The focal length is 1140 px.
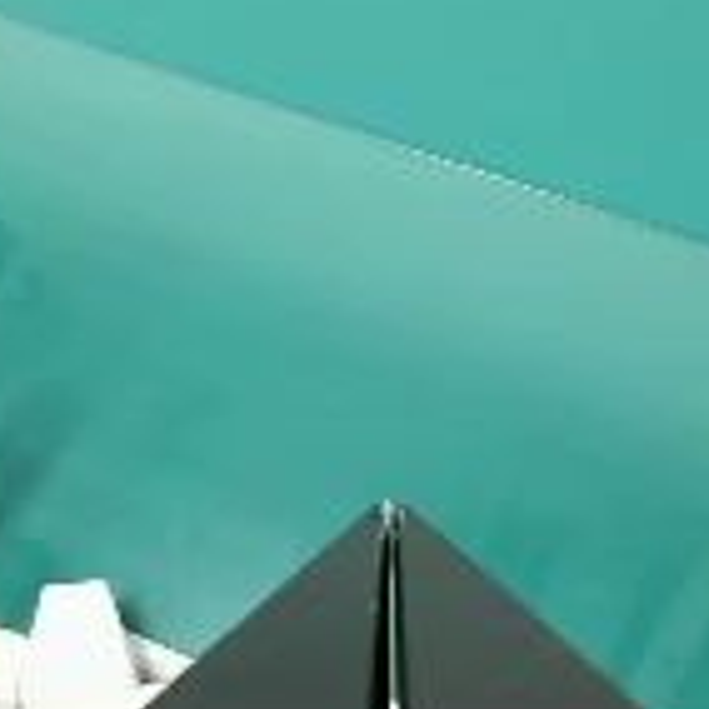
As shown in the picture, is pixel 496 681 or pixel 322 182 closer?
pixel 496 681

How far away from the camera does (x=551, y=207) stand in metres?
0.729

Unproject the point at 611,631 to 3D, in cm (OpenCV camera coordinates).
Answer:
(13.4, 14.4, 59.8)

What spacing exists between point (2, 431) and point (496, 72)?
38.5 centimetres

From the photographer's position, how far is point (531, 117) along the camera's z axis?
0.730 metres

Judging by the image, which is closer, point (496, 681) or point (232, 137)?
point (496, 681)

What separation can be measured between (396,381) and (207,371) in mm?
115

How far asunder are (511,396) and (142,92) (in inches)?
13.16

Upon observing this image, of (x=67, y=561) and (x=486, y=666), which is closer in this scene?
(x=486, y=666)

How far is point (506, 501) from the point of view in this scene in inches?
25.17

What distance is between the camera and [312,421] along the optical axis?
67.3 cm

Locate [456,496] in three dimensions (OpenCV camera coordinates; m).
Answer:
(0.057, 0.080, 0.643)

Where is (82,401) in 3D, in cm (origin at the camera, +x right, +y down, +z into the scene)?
(-16.4, 2.9, 68.6)

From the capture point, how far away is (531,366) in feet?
2.226

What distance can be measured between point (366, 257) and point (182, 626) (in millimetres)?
257

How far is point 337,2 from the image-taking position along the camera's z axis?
2.554 ft

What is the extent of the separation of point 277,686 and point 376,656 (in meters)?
0.019

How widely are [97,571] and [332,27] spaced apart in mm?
388

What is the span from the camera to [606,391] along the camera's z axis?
666mm

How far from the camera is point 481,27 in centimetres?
75.6

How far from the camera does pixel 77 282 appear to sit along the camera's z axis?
72.8 centimetres
